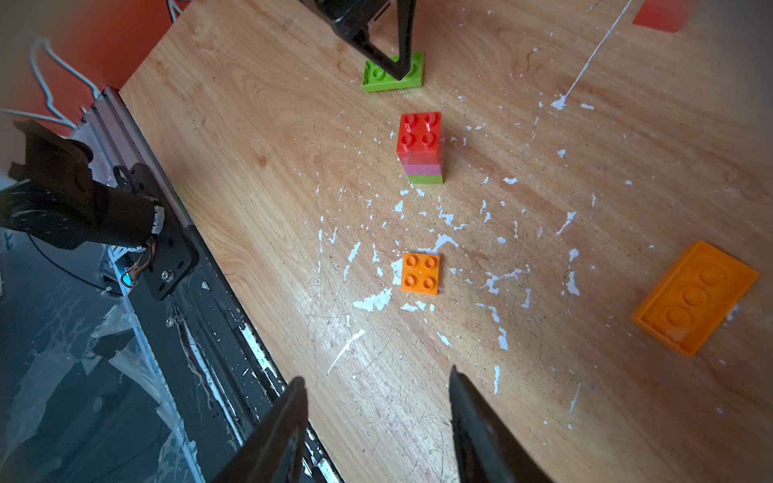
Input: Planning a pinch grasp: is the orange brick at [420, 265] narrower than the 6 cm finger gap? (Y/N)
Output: Y
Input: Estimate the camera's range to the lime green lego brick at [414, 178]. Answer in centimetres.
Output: about 25.0 cm
